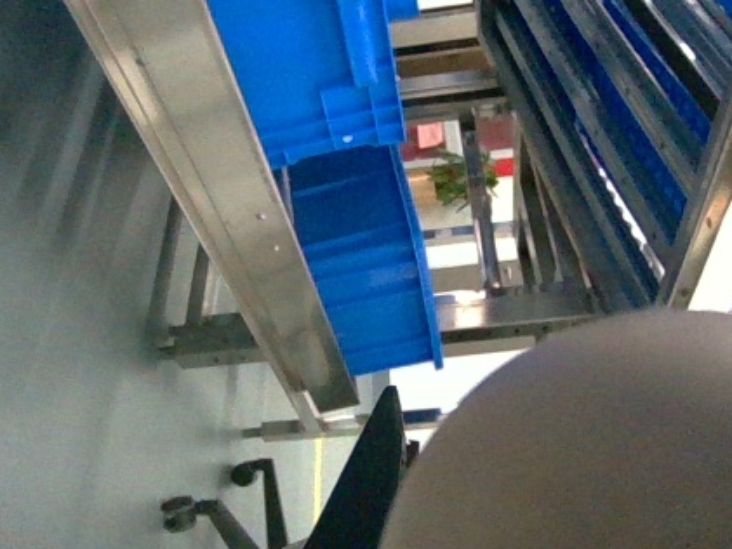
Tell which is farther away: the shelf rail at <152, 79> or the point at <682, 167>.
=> the point at <682, 167>
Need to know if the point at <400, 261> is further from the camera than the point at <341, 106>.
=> yes
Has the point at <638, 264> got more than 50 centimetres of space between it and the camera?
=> yes
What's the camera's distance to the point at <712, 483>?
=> 7.3 centimetres
